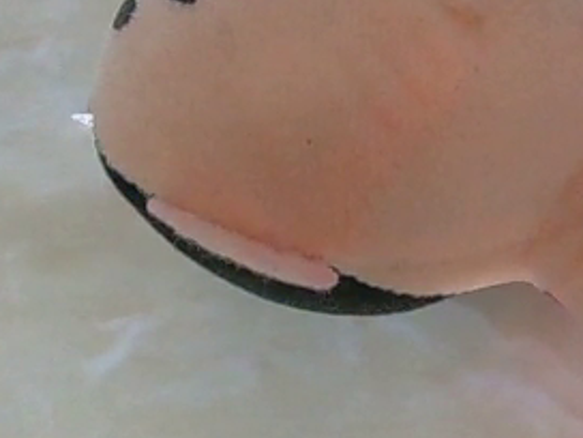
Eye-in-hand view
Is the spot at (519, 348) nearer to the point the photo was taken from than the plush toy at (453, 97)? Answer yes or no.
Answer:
no
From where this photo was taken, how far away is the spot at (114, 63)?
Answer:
about 14.5 centimetres
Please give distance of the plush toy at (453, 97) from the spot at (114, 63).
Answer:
about 5.7 centimetres
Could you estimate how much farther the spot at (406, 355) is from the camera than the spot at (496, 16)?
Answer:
about 5.8 centimetres
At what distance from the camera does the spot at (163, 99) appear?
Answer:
about 13.7 centimetres
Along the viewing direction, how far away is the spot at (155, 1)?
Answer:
about 14.3 centimetres
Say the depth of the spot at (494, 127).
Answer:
about 13.0 centimetres
